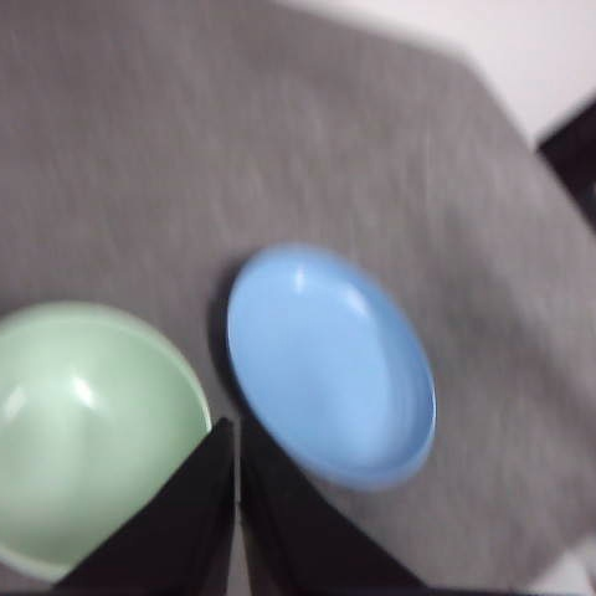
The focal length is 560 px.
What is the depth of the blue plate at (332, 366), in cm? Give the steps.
True size: about 20.7 cm
Opposite edges: (249, 262), (413, 472)
Apparent size = sqrt((413 - 249)^2 + (472 - 262)^2) = 266 px
Distance from the camera = focal length * true size / apparent size = 560 * 20.7 / 266 = 43.6 cm
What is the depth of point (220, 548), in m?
0.098
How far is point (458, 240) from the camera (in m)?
0.718
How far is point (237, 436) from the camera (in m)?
0.356
